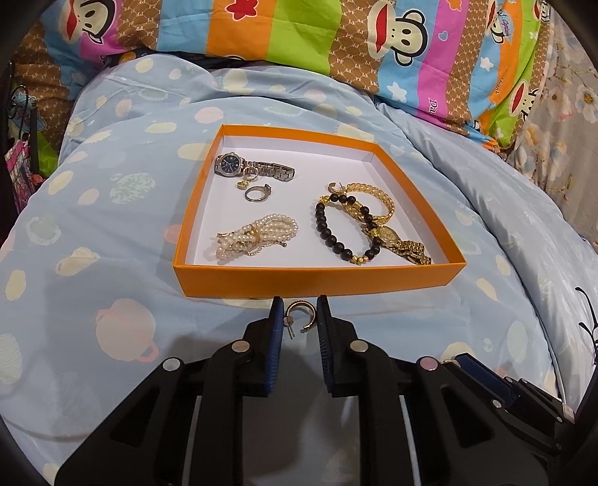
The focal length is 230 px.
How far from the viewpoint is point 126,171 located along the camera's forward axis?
19.1cm

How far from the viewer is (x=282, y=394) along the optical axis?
0.099 metres

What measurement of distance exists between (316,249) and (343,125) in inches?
10.78

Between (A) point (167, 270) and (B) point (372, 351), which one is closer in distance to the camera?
(B) point (372, 351)

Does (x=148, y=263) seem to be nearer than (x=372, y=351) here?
No

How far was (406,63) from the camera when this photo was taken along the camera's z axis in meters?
0.431

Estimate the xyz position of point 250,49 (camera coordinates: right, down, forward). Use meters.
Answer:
(-0.103, -0.407, 0.348)

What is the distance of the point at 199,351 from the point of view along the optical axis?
0.342 ft

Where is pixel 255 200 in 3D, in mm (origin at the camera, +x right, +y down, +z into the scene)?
(-37, -37, 194)

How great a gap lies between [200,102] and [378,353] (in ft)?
1.405

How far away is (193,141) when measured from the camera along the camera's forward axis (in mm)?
250

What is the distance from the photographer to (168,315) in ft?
0.370

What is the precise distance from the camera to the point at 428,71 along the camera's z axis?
451mm

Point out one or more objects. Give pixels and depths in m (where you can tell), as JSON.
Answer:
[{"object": "pearl bracelet", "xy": [254, 237]}, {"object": "striped cartoon-monkey pillow", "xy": [283, 33]}, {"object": "gold chain bracelet", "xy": [373, 197]}, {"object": "gold hoop earring", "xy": [301, 316]}, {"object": "orange tray", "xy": [318, 279], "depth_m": 0.128}, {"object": "pale blue quilt", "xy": [448, 232]}]

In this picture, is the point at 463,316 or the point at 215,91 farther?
the point at 215,91

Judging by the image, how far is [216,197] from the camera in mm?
189

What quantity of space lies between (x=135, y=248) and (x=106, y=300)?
0.150ft

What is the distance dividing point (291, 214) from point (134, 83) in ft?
1.630
